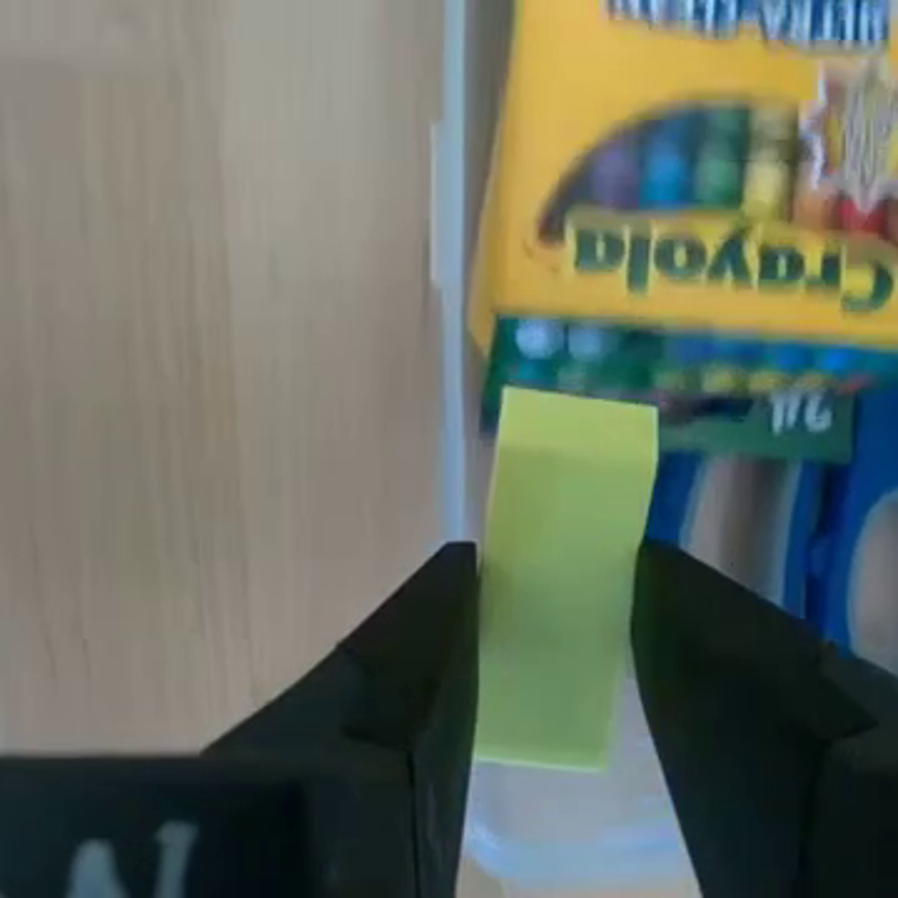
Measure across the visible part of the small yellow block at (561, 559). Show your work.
True size ~ 5.2 cm
Edge pixels: (534, 766), (583, 397)
Size in the image = sqrt((583 - 534)**2 + (766 - 397)**2) = 372 px
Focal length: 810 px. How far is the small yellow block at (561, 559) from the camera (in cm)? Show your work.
Depth = focal length * true size / size in the image = 810 * 5.2 / 372 = 11.3 cm
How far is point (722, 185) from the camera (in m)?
0.130
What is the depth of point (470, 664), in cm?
8.8
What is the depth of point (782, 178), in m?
0.130
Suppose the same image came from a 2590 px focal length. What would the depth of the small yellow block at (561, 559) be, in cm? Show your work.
Depth = focal length * true size / size in the image = 2590 * 5.2 / 372 = 36.2 cm
